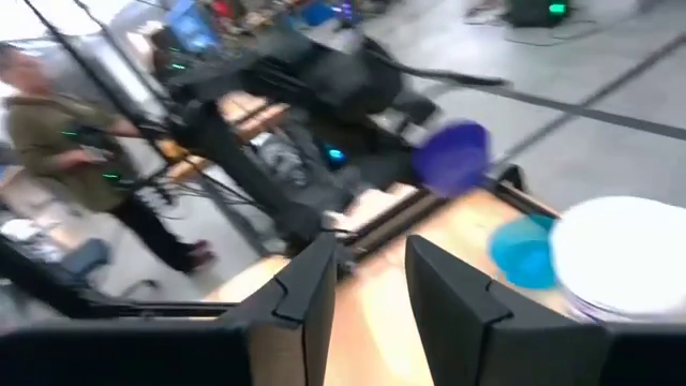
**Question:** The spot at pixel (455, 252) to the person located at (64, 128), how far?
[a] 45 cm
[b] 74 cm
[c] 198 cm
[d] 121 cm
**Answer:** [c]

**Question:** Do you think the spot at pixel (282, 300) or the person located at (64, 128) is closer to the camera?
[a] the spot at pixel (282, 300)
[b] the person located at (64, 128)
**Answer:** [a]

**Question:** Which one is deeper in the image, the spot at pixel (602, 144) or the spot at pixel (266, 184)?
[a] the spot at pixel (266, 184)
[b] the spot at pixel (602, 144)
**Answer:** [b]

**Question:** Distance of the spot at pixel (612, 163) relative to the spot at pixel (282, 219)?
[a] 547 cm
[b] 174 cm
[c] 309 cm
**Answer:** [b]

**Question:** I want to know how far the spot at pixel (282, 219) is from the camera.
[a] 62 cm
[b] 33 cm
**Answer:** [a]

